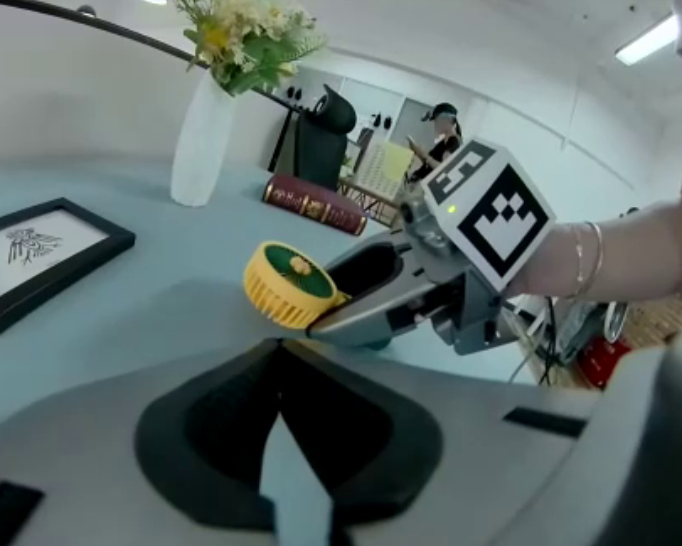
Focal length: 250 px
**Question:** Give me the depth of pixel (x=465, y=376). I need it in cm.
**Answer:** Somewhere near 27.2 cm.

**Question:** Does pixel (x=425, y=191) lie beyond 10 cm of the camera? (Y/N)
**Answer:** Y

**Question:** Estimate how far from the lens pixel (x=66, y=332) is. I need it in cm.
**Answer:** Depth: 10.3 cm.

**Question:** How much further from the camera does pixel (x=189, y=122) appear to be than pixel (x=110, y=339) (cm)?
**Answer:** 13.4 cm, approximately.

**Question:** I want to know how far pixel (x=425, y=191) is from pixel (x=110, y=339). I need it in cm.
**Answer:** I get 25.1 cm.

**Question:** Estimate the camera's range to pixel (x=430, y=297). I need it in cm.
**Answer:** Pixel (x=430, y=297) sits about 17.7 cm away.

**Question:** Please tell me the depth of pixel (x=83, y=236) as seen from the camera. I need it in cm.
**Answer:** Estimated at 15.3 cm.

